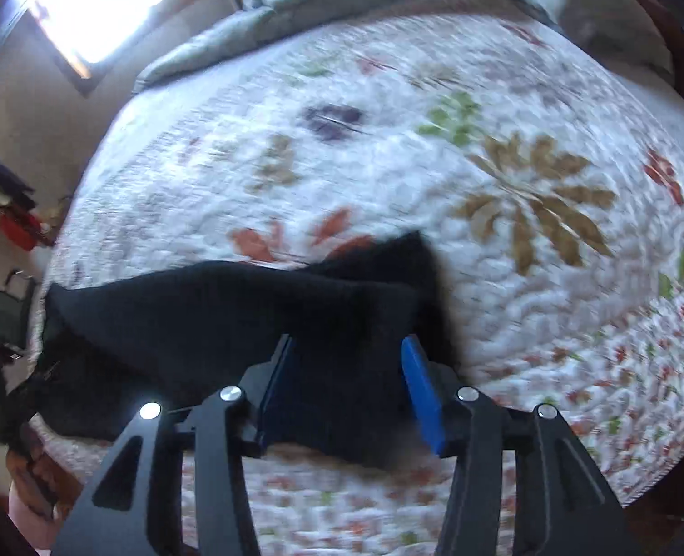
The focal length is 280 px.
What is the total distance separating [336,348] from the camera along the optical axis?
16.3 centimetres

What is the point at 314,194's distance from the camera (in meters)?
0.234

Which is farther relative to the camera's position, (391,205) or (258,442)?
(391,205)

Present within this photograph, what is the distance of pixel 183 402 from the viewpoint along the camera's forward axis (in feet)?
0.630

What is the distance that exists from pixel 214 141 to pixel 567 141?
0.456m

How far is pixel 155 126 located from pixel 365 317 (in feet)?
2.895

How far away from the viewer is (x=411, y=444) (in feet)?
0.462

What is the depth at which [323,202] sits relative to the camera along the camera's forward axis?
0.226 metres

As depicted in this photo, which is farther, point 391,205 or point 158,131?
point 158,131

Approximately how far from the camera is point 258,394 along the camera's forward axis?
0.263 feet

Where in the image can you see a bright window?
(88, 16)

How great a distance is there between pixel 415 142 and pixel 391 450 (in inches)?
9.46

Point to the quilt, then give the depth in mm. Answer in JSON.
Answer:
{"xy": [505, 212], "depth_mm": 170}

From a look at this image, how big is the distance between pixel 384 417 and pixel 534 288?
124 millimetres

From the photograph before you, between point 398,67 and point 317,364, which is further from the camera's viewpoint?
point 398,67

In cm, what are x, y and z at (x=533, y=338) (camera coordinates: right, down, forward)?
(12.1, 3.8, 14.3)

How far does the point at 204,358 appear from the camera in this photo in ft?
0.610

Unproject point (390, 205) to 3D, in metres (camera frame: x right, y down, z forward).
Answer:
(0.036, -0.054, 0.202)

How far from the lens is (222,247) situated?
0.805 ft
